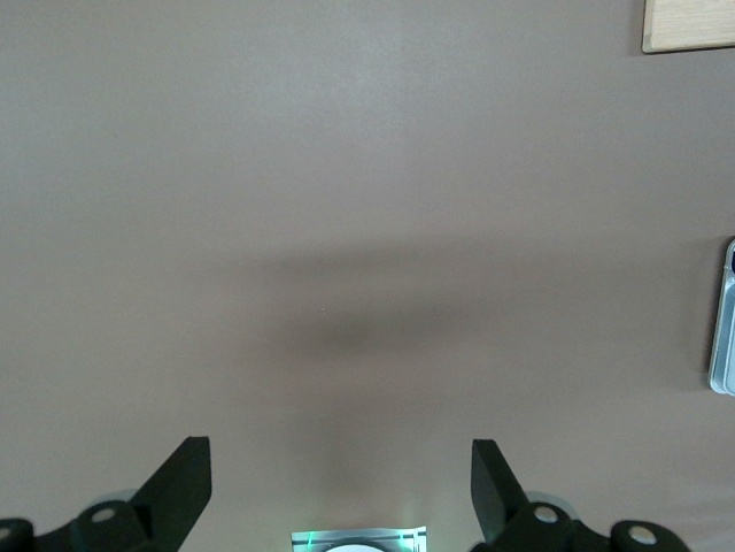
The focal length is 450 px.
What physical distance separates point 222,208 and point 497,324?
13.87 inches

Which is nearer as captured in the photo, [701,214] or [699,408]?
[701,214]

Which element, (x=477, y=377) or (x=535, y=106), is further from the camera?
(x=477, y=377)

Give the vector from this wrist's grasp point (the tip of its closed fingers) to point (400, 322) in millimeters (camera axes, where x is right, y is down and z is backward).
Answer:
(46, -12, -377)

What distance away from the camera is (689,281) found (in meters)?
0.53

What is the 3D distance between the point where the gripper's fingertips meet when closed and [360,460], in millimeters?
468

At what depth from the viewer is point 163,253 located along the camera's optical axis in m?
0.51

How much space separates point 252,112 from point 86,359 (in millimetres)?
368

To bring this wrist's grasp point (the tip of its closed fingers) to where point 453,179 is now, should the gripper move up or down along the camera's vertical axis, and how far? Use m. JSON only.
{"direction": "up", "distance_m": 0.175}

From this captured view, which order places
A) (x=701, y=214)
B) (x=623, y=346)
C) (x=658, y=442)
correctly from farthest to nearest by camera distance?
(x=658, y=442) → (x=623, y=346) → (x=701, y=214)

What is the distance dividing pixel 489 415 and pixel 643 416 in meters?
0.20

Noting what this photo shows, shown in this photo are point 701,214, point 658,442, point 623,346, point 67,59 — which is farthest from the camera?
point 658,442

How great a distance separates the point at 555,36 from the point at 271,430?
1.856ft

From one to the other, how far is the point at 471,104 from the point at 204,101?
28.3cm

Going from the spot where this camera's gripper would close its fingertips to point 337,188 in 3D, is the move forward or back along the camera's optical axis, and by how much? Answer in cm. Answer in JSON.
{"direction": "forward", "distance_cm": 33.2}

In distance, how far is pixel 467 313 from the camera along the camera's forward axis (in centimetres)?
53.9

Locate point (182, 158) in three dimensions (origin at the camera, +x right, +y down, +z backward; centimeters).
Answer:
(-20.7, -13.4, -48.5)

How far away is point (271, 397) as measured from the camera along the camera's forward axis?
22.39 inches

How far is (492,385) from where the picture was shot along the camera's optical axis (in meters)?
0.57

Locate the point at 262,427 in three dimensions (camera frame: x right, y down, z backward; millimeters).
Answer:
(-142, 191, -581)

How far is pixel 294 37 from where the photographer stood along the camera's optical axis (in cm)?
45.3

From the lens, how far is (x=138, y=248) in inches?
20.17

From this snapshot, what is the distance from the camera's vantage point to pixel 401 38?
1.490 feet

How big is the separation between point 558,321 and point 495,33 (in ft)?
1.09

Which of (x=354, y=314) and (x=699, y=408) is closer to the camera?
(x=354, y=314)

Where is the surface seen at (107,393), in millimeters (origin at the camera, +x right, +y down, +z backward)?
(-338, 144, -565)

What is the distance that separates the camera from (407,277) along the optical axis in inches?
20.70
